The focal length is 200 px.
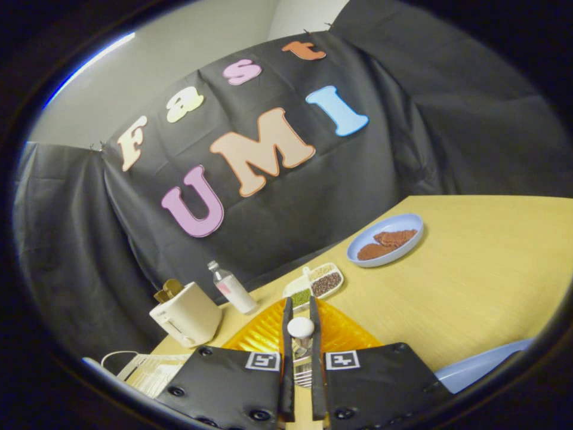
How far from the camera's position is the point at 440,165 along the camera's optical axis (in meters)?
0.623

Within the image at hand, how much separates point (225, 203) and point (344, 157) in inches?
22.04

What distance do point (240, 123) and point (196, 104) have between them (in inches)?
13.70

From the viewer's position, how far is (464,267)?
7.59 inches

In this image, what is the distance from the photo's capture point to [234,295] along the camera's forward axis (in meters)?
0.460

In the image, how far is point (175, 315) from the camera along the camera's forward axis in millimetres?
363

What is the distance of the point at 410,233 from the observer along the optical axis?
0.379 m

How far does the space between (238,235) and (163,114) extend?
3.071 ft

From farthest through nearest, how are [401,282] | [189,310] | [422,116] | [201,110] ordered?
[201,110] > [422,116] > [189,310] > [401,282]

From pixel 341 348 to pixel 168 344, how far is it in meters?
0.760

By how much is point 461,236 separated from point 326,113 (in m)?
0.762

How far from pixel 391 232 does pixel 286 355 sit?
1.560 feet

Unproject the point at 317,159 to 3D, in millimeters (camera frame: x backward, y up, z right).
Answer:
(-786, 271, 125)

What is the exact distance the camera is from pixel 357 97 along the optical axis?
698 mm

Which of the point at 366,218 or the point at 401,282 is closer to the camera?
the point at 401,282

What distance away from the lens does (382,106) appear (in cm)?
65.0

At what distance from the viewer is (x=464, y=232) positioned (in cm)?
26.5

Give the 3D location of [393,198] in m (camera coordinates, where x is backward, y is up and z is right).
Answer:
(-0.699, 0.080, 0.427)

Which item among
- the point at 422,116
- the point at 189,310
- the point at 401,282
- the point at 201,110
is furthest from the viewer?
the point at 201,110

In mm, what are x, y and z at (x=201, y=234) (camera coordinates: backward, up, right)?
(-860, -100, -404)

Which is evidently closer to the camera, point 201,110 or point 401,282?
point 401,282

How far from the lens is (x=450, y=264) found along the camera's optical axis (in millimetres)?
223

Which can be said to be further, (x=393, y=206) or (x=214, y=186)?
(x=214, y=186)
